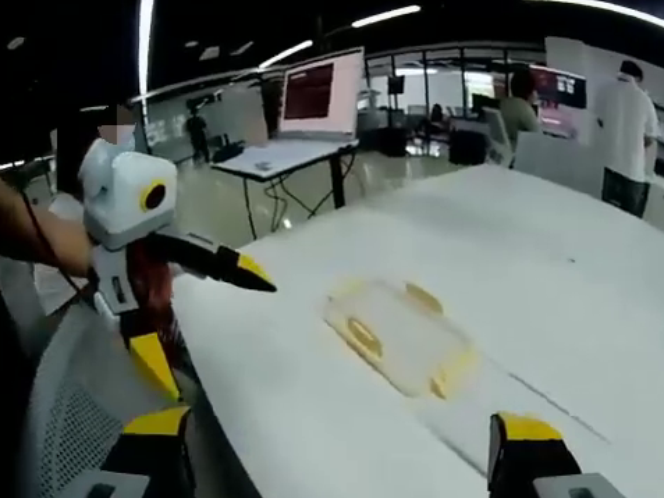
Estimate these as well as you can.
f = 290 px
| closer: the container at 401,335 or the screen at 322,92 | The container. |
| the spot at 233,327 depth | 15 inches. |
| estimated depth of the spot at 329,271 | 18 inches. |
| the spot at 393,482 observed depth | 7 inches. |
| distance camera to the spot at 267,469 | 8 inches. |
